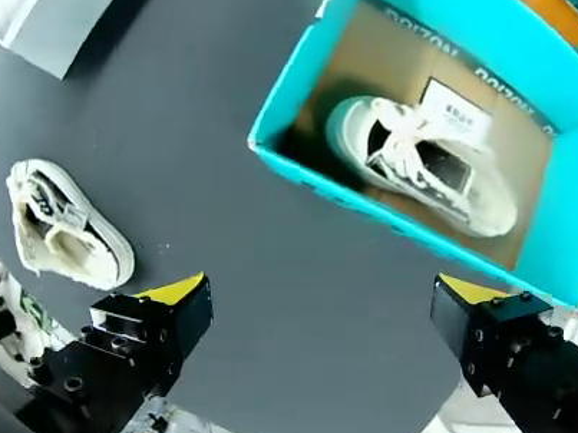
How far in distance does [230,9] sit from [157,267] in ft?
1.214

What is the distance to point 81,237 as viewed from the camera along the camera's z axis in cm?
32.9

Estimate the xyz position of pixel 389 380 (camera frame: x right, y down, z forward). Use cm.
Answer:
(13.7, 24.7, 38.2)

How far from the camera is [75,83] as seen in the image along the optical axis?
14.24 inches

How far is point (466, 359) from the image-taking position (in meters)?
0.082

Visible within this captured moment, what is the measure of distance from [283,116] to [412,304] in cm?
29.1

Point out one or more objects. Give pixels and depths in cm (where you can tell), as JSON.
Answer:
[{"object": "shoebox", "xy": [577, 192], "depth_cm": 27.4}, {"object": "boxed shoe", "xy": [429, 159], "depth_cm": 29.5}, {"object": "table shoe", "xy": [65, 230]}]

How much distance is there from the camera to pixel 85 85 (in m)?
0.362

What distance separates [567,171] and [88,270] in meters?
0.693

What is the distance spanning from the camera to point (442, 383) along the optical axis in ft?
1.258

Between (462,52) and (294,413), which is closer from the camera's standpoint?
(462,52)

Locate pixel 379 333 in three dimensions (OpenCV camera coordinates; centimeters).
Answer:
(11.7, 16.1, 37.6)

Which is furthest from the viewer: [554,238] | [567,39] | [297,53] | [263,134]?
[567,39]

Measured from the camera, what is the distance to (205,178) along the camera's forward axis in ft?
1.201

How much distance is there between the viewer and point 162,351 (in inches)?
3.22

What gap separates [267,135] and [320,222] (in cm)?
15.2

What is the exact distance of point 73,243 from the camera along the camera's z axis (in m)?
0.333

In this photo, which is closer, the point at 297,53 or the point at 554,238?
the point at 297,53
